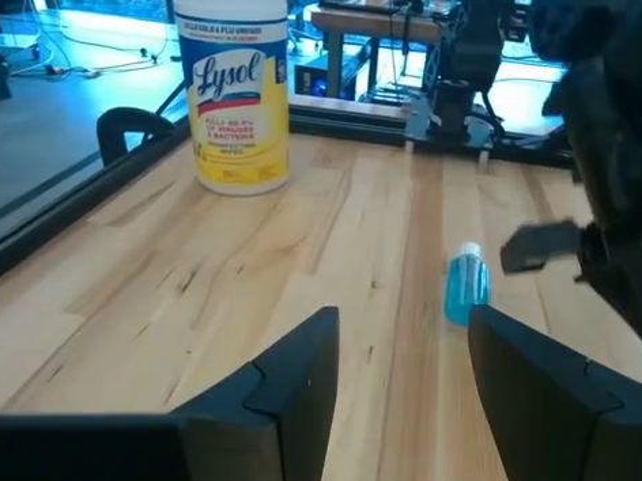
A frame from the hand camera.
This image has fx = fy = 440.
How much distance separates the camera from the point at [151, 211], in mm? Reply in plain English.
In this image, the depth of the point at [151, 211] is roughly 480 mm.
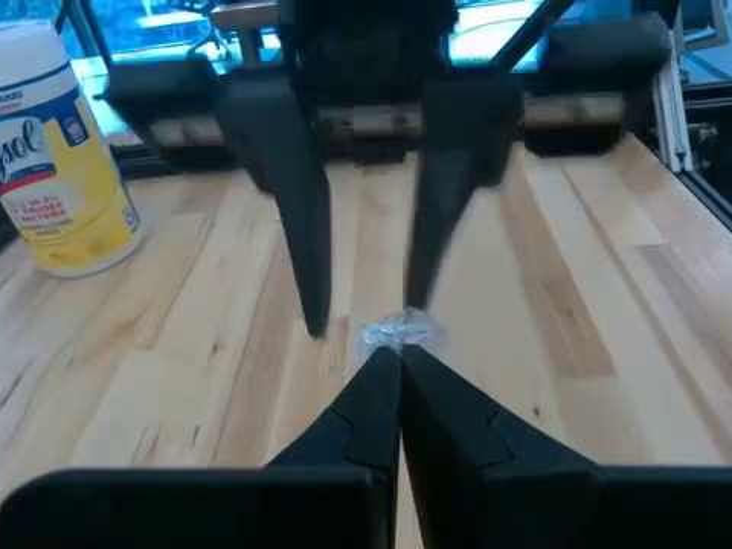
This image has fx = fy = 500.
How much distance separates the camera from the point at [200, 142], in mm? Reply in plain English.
In this image, the depth of the point at [200, 142] is roughly 194 mm.
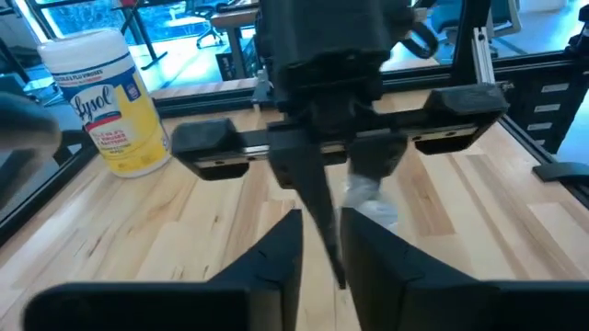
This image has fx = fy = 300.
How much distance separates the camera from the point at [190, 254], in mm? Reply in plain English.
In this image, the depth of the point at [190, 254] is roughly 345 mm.
